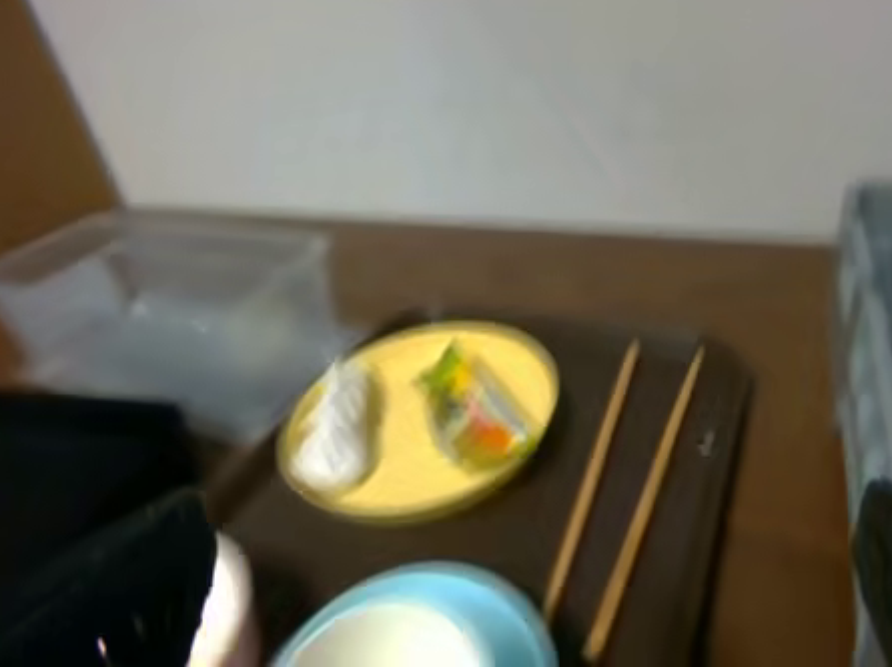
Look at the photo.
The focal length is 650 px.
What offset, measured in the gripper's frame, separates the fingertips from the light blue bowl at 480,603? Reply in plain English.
Expressed in the hand's own frame, the displacement to the light blue bowl is 17 mm to the left, 141 mm down and 110 mm forward.
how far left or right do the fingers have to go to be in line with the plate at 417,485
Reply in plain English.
Compared with the fingertips, the plate at 417,485 sits off to the side by 65 mm to the left.
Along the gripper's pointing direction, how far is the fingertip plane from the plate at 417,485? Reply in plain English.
Counting only the direction the gripper points, the plate at 417,485 is ahead of the jaw tips by 242 mm.
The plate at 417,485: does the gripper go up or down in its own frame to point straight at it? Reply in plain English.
In the gripper's own frame, pointing straight at the plate at 417,485 requires the gripper to move down.
